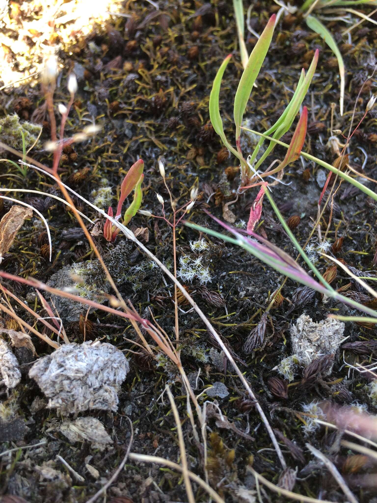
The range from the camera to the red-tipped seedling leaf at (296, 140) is 6.4 cm.
